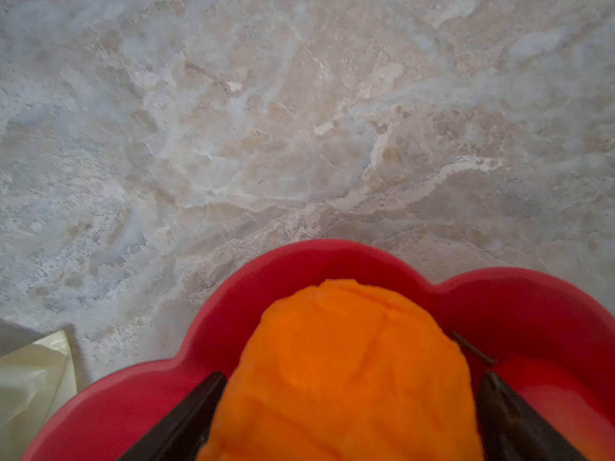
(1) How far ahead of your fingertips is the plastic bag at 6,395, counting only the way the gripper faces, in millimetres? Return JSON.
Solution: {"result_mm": 20}
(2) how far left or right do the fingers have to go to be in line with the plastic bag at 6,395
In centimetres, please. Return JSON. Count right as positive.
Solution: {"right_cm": -15.9}
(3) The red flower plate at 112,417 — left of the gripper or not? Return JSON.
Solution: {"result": true}
